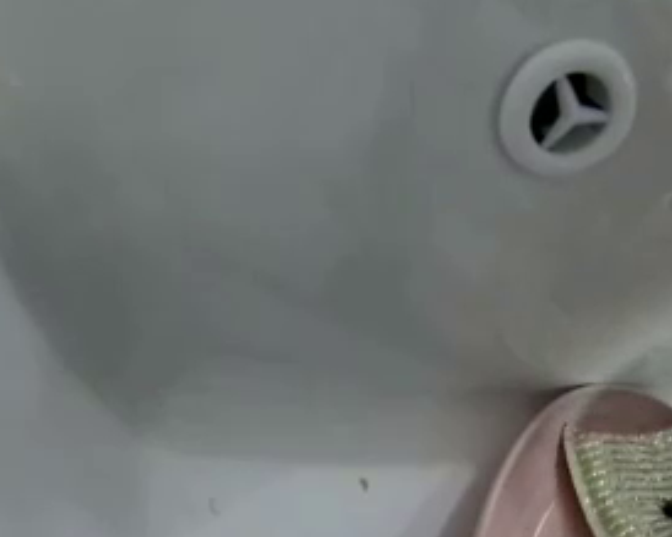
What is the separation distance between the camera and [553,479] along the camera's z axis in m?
0.115

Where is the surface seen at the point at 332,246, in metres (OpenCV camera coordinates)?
(-0.001, -0.005, 0.081)

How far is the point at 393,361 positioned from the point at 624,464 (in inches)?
4.60

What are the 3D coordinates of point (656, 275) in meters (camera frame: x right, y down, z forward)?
(0.101, -0.003, 0.091)

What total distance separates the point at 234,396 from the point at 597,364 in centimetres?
13.9

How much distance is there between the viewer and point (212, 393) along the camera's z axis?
0.100 meters

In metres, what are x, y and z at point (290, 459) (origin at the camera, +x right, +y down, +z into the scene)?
(-0.016, 0.057, 0.106)

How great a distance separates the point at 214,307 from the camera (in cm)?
8.8

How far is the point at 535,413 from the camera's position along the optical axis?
0.429 feet

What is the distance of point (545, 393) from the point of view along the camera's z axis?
13.4 centimetres

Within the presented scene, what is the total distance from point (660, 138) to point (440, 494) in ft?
0.425

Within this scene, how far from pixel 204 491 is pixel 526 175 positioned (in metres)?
0.114

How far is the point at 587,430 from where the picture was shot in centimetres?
12.2

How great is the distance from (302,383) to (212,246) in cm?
4.8

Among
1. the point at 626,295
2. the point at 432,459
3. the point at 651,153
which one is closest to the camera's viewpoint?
the point at 651,153

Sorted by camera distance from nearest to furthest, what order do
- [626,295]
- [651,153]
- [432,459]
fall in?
[651,153] < [626,295] < [432,459]

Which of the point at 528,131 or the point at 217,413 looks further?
the point at 217,413

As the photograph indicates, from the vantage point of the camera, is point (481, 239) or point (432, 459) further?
point (432, 459)

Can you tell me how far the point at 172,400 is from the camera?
9.7cm

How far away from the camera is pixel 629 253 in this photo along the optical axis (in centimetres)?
8.5

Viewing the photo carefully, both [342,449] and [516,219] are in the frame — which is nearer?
[516,219]

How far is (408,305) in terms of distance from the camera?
94 millimetres

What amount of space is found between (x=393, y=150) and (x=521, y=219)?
1.34 inches
